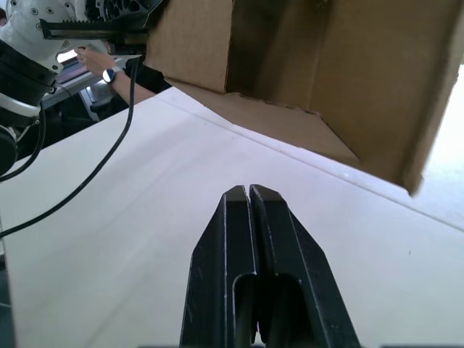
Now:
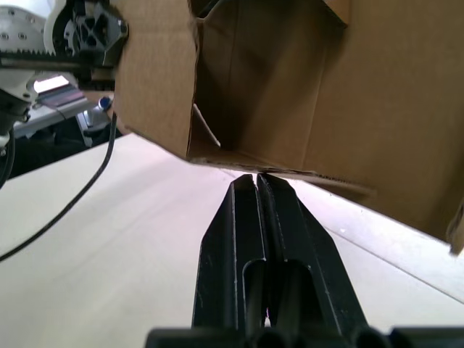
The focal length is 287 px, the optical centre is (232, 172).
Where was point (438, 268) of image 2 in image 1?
[433, 200]
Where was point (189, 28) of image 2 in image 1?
out of view
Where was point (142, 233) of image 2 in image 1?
[164, 189]
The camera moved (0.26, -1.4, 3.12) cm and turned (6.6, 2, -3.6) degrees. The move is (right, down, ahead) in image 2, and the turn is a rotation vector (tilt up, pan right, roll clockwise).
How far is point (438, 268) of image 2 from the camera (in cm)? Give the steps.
Match in image 1: (433, 200)
Lens distortion: small
With the camera's turn undone = (433, 200) rotated by (-6.6, -2, 3.6) degrees = (419, 245)
Parallax in y = 245 - 268 = -23 px
Pixels from centre = 245 - 172 = 73 px
Depth = (focal length * move down - pixels from centre * move ahead) / parallax = (287 * (-1.4) - 73 * 3.12) / (-23) = (-401.8 - 227.76) / (-23) = -629.56 / (-23) = 27.4 cm
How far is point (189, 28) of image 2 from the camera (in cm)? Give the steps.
Match in image 1: out of view, so can't triangulate
Estimated depth: about 7.8 cm
